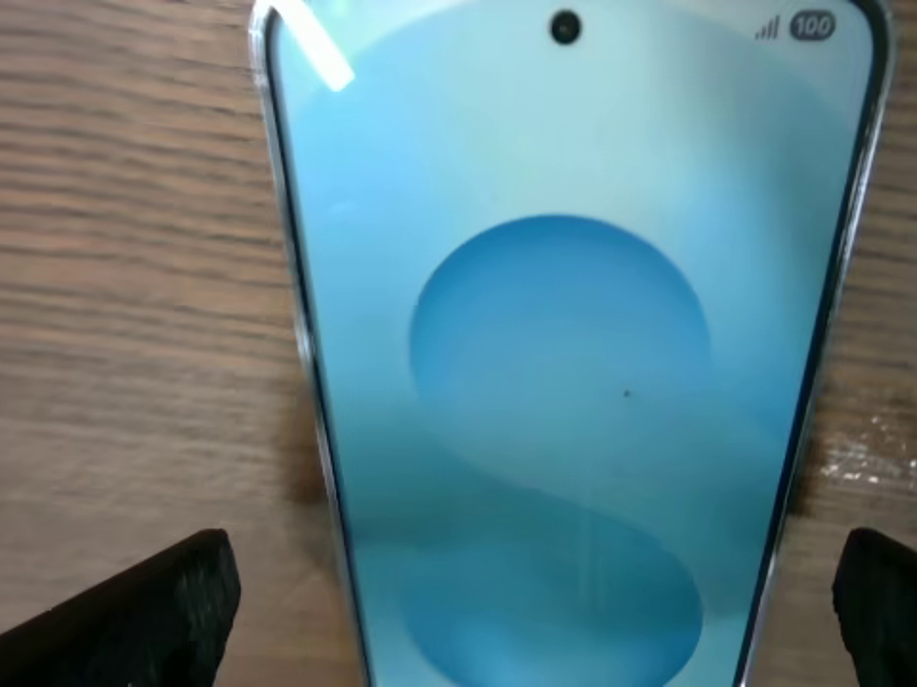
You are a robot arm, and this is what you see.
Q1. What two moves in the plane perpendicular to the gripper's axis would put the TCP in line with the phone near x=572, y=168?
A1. 0.005 m right and 0.058 m up

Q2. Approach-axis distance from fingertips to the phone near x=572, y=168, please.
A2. 0.008 m

